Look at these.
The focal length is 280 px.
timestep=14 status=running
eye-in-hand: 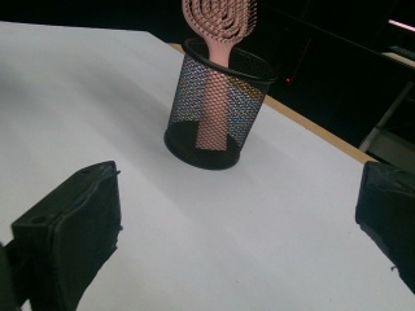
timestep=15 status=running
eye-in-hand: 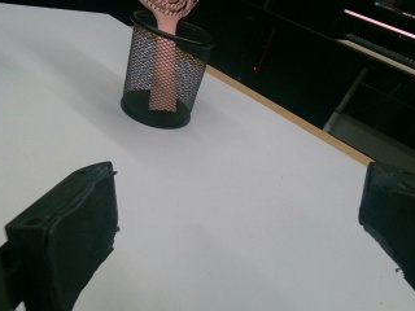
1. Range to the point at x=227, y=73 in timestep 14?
Roughly 218 mm from the viewpoint.
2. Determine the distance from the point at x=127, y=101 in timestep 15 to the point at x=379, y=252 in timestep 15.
About 292 mm apart.
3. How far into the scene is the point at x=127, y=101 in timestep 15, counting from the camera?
I'd estimate 309 mm.
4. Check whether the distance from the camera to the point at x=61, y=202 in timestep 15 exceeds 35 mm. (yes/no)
yes
